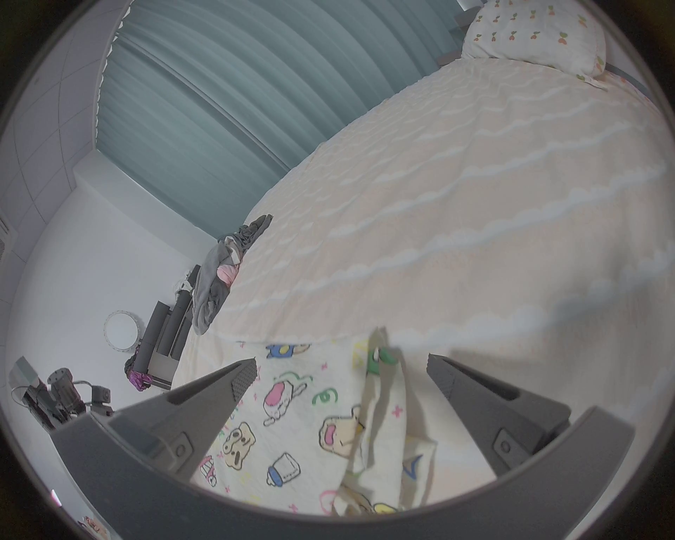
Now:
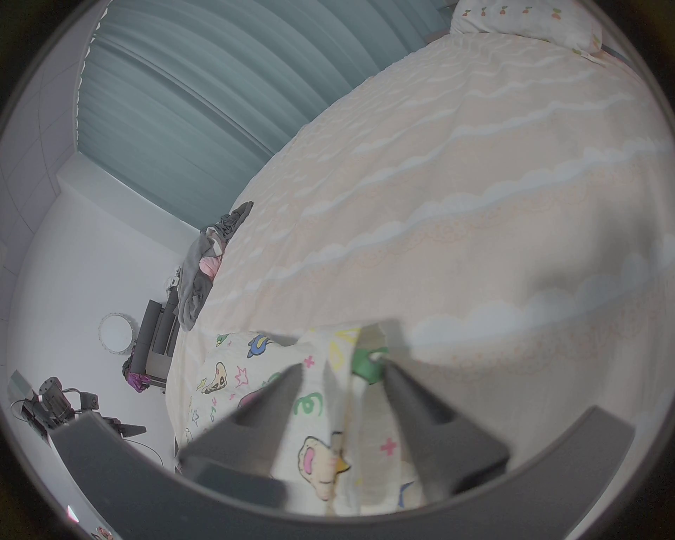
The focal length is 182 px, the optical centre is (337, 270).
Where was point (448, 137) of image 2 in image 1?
[457, 176]
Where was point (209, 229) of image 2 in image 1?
[227, 238]
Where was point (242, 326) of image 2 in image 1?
[267, 331]
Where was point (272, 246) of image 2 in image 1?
[297, 261]
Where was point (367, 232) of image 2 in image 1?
[389, 256]
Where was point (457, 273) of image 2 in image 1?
[459, 293]
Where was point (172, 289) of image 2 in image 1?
[181, 292]
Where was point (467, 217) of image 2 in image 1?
[469, 249]
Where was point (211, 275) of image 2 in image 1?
[228, 283]
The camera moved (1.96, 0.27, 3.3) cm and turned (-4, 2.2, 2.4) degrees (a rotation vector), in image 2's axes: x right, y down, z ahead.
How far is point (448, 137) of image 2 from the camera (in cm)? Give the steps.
Match in image 1: (457, 176)
Lens distortion: too large to triangulate
Depth by eye ≈ 13.1 cm
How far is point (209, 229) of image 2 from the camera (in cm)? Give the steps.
Match in image 1: (227, 238)
Lens distortion: too large to triangulate
Depth by eye ≈ 60.4 cm
